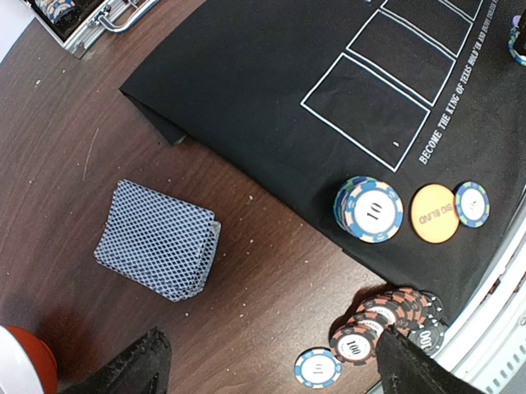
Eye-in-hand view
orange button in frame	yes
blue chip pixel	(318, 367)
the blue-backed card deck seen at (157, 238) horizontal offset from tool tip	left 9.0 centimetres
